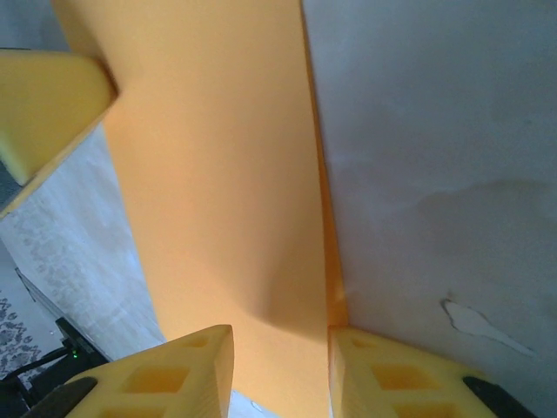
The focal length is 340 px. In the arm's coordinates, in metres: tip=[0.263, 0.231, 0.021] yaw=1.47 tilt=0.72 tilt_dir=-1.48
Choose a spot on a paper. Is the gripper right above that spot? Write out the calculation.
Paper: at (218, 174)
Going straight down, the gripper lands at: (302, 320)
Offset right in the image ≈ -0.032 m
Offset up in the image ≈ 0.037 m
Image right, in the arm's axes = (cos(yaw), sin(yaw)) = (cos(1.47), sin(1.47)) = (0.101, 0.995)
Image up, in the arm's axes = (-sin(yaw), cos(yaw)) = (-0.995, 0.101)
Move = offset right × image right + offset up × image up = -0.032 × (0.101, 0.995) + 0.037 × (-0.995, 0.101) = (-0.040, -0.028) m
Target = tip + move = (0.263, 0.231) + (-0.040, -0.028) = (0.223, 0.203) m
Length of the move = √((-0.040)² + (-0.028)²) = 0.049 m
Lined up (within 0.02 m)? 0.049 ≥ 0.02, so no
